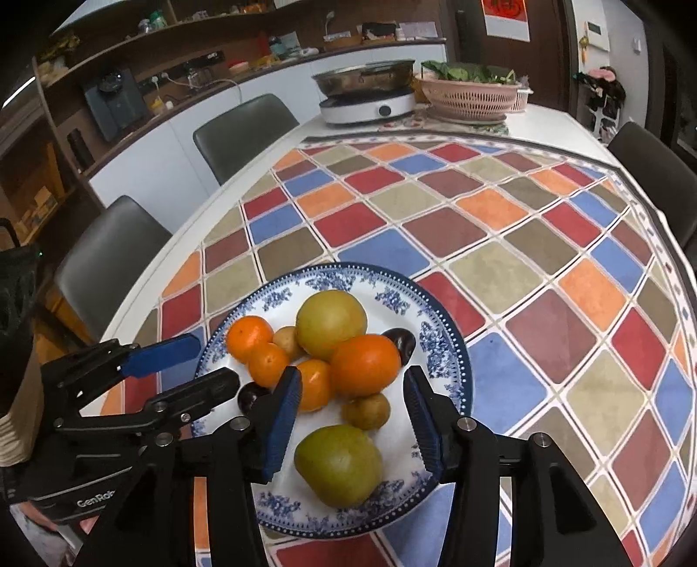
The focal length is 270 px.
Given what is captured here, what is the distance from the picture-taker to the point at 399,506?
0.118 metres

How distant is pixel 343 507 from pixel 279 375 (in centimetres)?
9.4

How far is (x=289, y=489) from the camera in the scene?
140 millimetres

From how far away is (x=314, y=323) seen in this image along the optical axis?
0.170 m

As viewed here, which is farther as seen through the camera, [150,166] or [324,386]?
[150,166]

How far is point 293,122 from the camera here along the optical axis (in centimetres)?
77.0

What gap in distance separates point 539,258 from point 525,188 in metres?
0.140

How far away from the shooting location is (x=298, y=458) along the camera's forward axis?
12.3 cm

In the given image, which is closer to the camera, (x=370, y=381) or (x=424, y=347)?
(x=370, y=381)

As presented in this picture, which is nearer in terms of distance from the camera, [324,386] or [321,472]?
[321,472]

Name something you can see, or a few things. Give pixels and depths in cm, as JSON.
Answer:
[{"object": "large green pear-shaped fruit", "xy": [339, 465], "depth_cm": 11.3}, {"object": "small brownish-green fruit", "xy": [366, 411], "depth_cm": 14.8}]

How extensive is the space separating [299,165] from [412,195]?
0.255 meters

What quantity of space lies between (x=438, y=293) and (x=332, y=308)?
9.6 centimetres

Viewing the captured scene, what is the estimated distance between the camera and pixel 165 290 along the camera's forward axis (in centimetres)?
31.3

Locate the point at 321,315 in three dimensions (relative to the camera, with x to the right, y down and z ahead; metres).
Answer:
(-0.020, 0.010, 0.171)

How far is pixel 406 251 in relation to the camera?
0.836 ft

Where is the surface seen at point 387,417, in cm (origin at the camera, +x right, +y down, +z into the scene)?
(2.1, 7.1, 15.2)

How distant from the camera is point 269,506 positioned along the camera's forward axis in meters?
0.131
